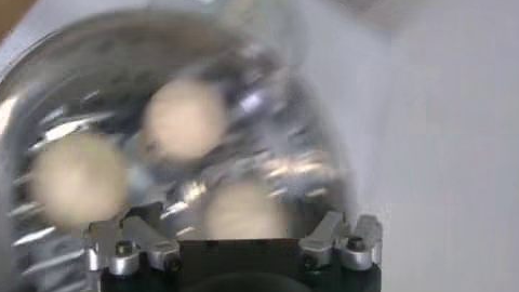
Q1. What's the grasp width for one of the buns?
A1. roughly 80 mm

